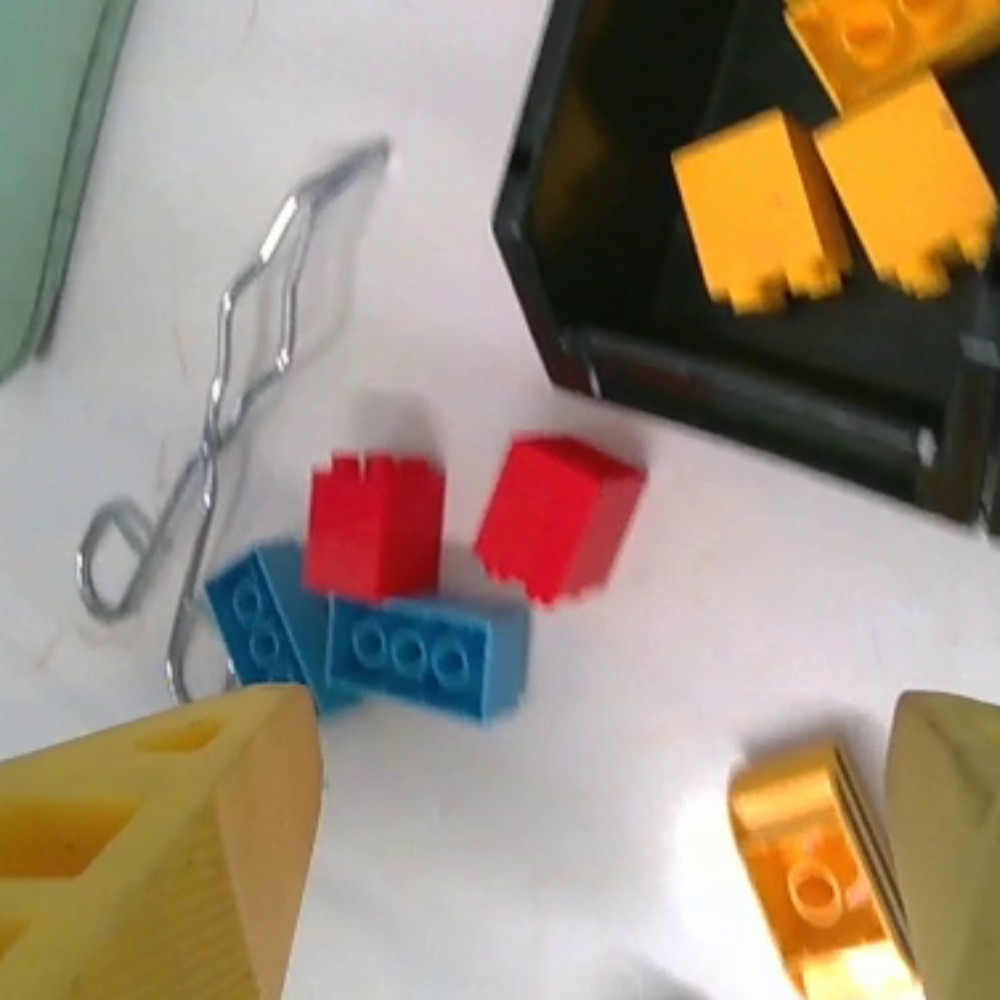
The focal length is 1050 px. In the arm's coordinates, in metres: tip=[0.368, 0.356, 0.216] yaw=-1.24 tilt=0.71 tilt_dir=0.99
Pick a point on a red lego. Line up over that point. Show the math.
Red lego: pixel (563, 497)
Spot straight below the gripper: (962, 548)
Offset right in the image ≈ -0.103 m
Offset up in the image ≈ 0.012 m
Image right, in the arm's axes = (cos(yaw), sin(yaw)) = (cos(-1.24), sin(-1.24)) = (0.325, -0.946)
Image up, in the arm's axes = (-sin(yaw), cos(yaw)) = (0.946, 0.325)
Move = offset right * image right + offset up * image up = -0.103 * (0.325, -0.946) + 0.012 * (0.946, 0.325) = (-0.022, 0.101) m
Target = tip + move = (0.368, 0.356) + (-0.022, 0.101) = (0.346, 0.457) m
Distance to move = sqrt((-0.022)^2 + 0.101^2) = 0.103 m
Already lined up (within 0.02 m)? 0.103 >= 0.02, so no
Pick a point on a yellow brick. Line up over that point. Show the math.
Yellow brick: pixel (751, 181)
Spot straight below the gripper: (962, 548)
Offset right in the image ≈ -0.045 m
Offset up in the image ≈ 0.094 m
Image right, in the arm's axes = (cos(yaw), sin(yaw)) = (cos(-1.24), sin(-1.24)) = (0.325, -0.946)
Image up, in the arm's axes = (-sin(yaw), cos(yaw)) = (0.946, 0.325)
Move = offset right * image right + offset up * image up = -0.045 * (0.325, -0.946) + 0.094 * (0.946, 0.325) = (0.074, 0.073) m
Target = tip + move = (0.368, 0.356) + (0.074, 0.073) = (0.442, 0.429) m
Distance to move = sqrt(0.074^2 + 0.073^2) = 0.104 m
Already lined up (within 0.02 m)? 0.104 >= 0.02, so no
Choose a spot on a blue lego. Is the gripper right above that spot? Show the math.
Blue lego: pixel (446, 656)
Spot straight below the gripper: (962, 548)
Offset right in the image ≈ -0.151 m
Offset up in the image ≈ -0.039 m
Image right, in the arm's axes = (cos(yaw), sin(yaw)) = (cos(-1.24), sin(-1.24)) = (0.325, -0.946)
Image up, in the arm's axes = (-sin(yaw), cos(yaw)) = (0.946, 0.325)
Move = offset right * image right + offset up * image up = -0.151 * (0.325, -0.946) + (-0.039) * (0.946, 0.325) = (-0.086, 0.130) m
Target = tip + move = (0.368, 0.356) + (-0.086, 0.130) = (0.282, 0.486) m
Distance to move = sqrt((-0.086)^2 + 0.130^2) = 0.156 m
Lined up (within 0.02 m)? 0.156 >= 0.02, so no
